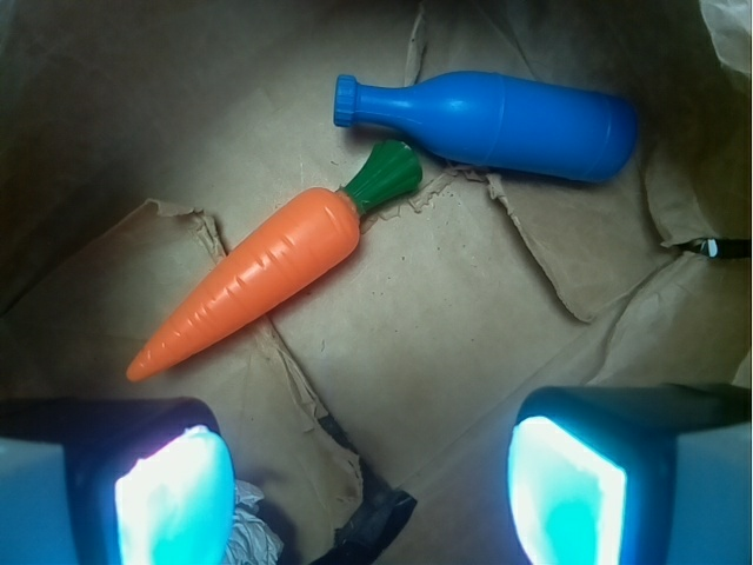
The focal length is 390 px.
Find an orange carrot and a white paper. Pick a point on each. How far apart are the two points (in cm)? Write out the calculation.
Orange carrot: at (264, 277), depth ≈ 13.2 cm
White paper: at (248, 531), depth ≈ 12.3 cm
Gap across the image ≈ 8.3 cm
Depth gap = 13.2 - 12.3 = 0.9 cm
Straight-line distance = √(gap across the image² + depth gap²) = √(8.3² + 0.9²) = 8.3 cm
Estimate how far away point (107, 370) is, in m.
0.149
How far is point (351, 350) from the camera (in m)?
0.156
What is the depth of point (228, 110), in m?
0.155
